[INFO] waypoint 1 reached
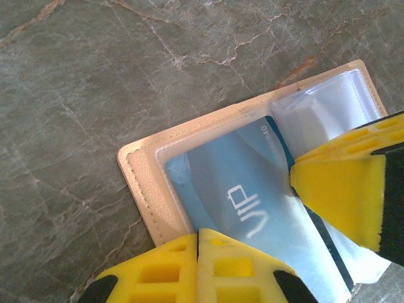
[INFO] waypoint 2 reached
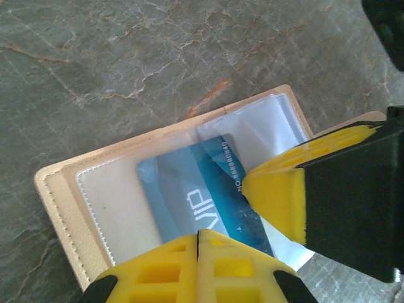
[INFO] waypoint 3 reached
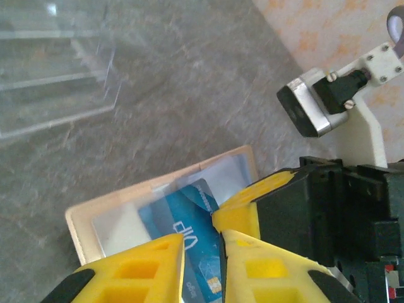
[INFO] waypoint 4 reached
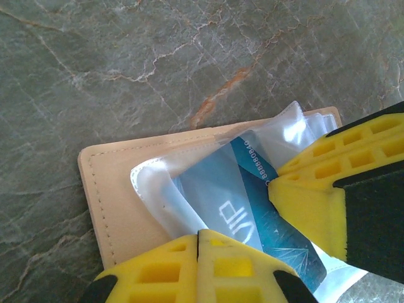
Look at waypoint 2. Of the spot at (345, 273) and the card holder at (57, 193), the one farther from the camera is the spot at (345, 273).
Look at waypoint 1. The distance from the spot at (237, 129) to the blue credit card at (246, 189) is 1.1 inches.
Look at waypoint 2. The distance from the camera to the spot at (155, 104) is 5.2 inches.
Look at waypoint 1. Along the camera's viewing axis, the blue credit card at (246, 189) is 4.2 inches out.
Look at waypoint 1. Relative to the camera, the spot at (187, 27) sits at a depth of 4.6 inches.
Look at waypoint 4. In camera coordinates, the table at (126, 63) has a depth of 4.1 inches.
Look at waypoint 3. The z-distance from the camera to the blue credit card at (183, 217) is 7.0 inches.
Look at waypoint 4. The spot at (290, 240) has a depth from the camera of 4.7 inches.
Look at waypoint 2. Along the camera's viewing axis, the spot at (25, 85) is 4.2 inches out.
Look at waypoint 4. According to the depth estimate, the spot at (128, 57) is 4.1 inches from the camera.
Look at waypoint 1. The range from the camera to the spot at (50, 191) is 3.3 inches.
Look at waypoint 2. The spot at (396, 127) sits 3.6 inches from the camera.
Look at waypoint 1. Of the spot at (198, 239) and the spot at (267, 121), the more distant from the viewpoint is the spot at (267, 121).
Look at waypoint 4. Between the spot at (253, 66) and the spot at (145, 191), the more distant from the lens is the spot at (253, 66).
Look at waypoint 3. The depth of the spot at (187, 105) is 12.2 inches.
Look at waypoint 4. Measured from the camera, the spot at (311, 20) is 7.3 inches away.
